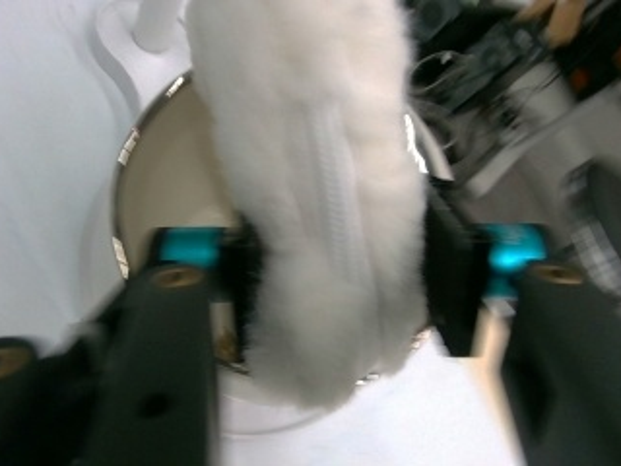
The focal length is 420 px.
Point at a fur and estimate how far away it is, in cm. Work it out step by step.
Position in the image: (301, 61)
Edge pixels: (237, 207), (421, 182)
Apparent size = sqrt((421 - 237)**2 + (207 - 182)**2) = 186 px
Physical size ~ 4.3 cm
Depth = focal length * physical size / apparent size = 420 * 4.3 / 186 = 9.7 cm
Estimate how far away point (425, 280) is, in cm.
9.8
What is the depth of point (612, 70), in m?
2.163
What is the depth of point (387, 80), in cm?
9.6
